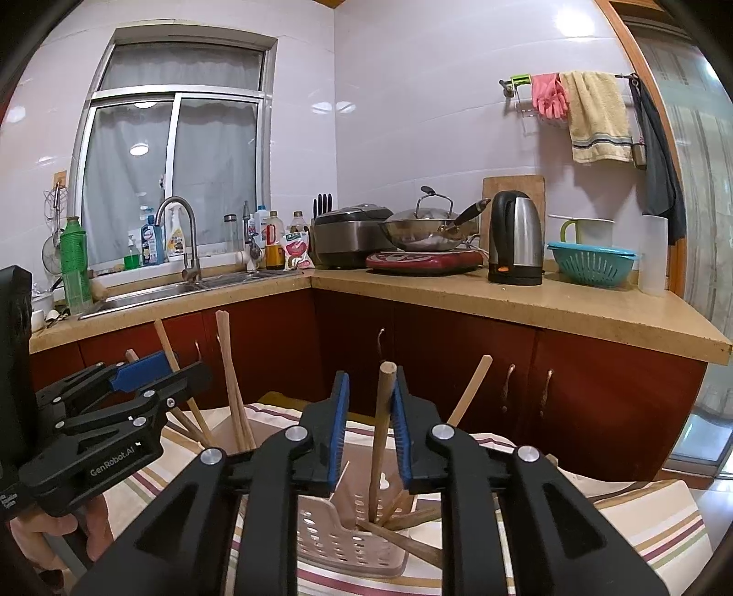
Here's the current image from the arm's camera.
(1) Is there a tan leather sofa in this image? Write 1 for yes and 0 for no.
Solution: 0
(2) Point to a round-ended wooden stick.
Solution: (384, 413)
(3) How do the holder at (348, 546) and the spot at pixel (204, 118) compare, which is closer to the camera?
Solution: the holder at (348, 546)
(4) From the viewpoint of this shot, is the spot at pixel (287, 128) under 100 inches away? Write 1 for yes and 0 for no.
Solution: 1
